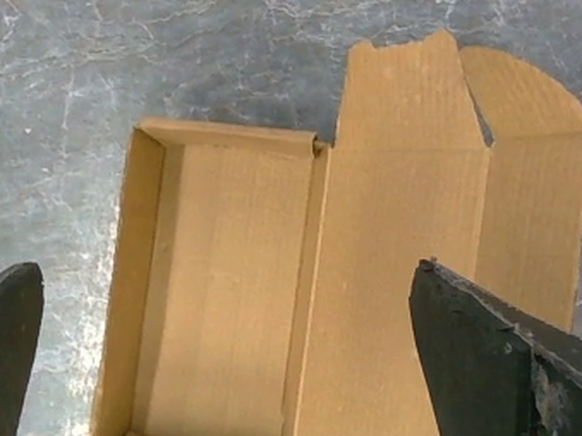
<question>How far must the fingertips go to be at the box at column 222, row 302?</question>
<answer>0.233m.</answer>
